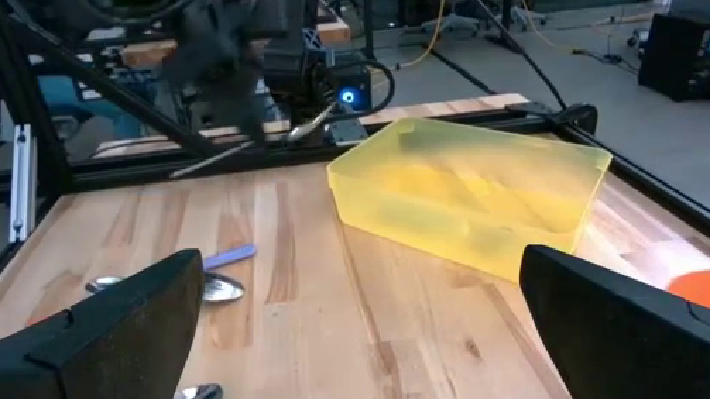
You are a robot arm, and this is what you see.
distance from camera to the surface at <213, 355>? approx. 36.7 centimeters
Estimate the camera's range to the surface at <31, 93>. approx. 55.3 centimeters
closer to camera: the surface at <586, 58> or the surface at <256, 302>? the surface at <256, 302>
Checking: how far is the surface at <402, 41> from the surface at <31, 93>? approx. 457.9 centimeters
Estimate the camera's range to the surface at <402, 41>. approx. 478.7 centimeters
Could you check if the surface at <364, 226> is closer to the camera than 20 centimeters? (Y/N) N
Depth to the surface at <85, 254>, please. approx. 49.6 centimeters
